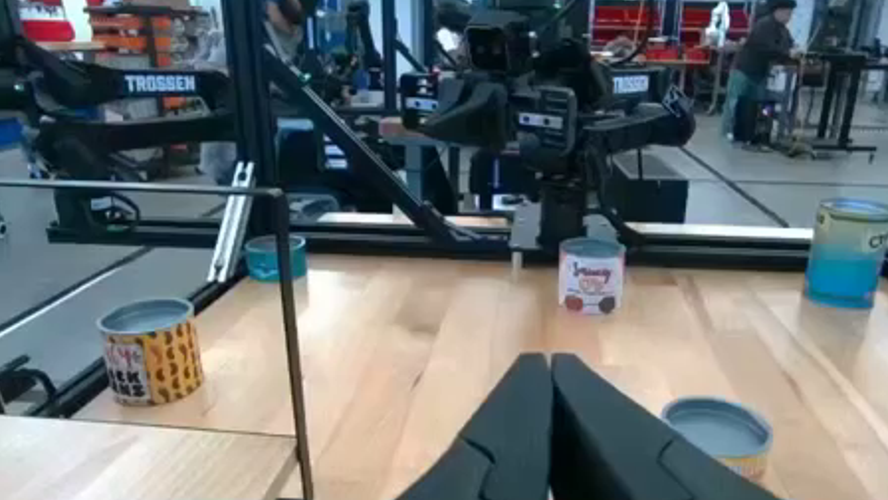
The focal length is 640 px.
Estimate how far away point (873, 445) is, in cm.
41.8
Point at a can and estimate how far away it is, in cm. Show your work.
Location: (855, 221)
Edges: (838, 306), (857, 201)
Apparent span = sqrt((857 - 838)**2 + (306 - 201)**2) = 107 px
Physical span ~ 10.5 cm
Distance = focal length * physical span / apparent span = 640 * 10.5 / 107 = 62.8 cm
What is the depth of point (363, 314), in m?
0.608
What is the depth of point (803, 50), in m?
4.048
